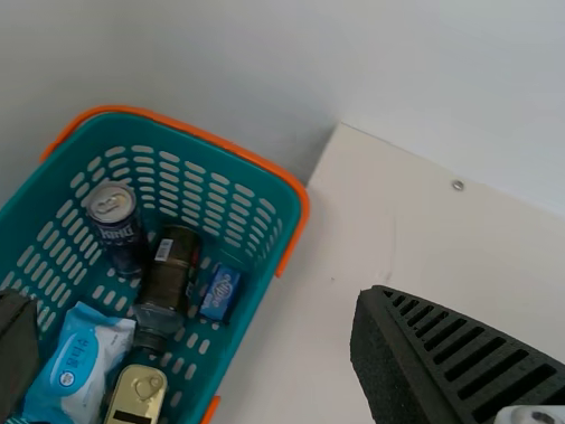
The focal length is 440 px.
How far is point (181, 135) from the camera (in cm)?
49.8
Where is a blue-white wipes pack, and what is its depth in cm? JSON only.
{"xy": [64, 397], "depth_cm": 48.5}
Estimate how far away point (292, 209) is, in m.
0.454
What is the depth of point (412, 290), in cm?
48.1
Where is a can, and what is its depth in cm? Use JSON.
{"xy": [111, 206], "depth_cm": 47.9}
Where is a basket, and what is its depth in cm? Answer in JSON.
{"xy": [191, 178], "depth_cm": 55.0}
